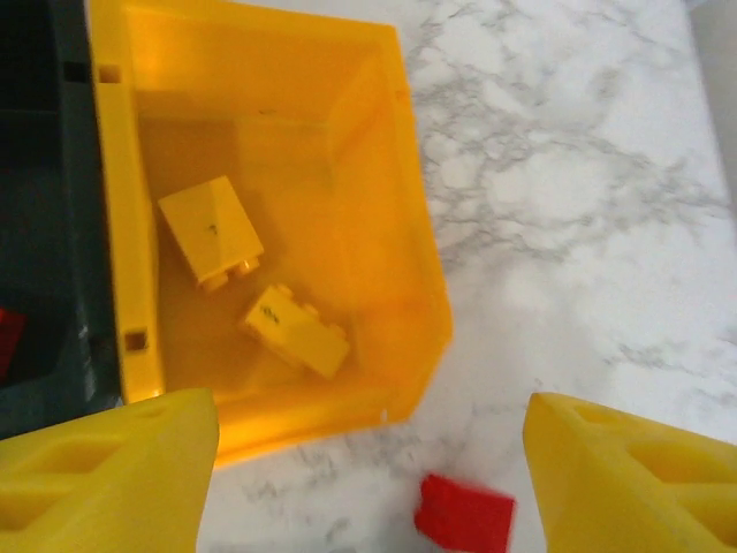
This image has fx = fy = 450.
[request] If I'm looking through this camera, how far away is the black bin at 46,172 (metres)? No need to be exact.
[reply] 0.20 m
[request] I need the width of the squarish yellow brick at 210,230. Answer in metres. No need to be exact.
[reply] 0.03 m
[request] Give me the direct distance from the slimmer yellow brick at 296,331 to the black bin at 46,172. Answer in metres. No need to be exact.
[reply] 0.13 m
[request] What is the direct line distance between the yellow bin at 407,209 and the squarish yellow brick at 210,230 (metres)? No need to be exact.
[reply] 0.09 m
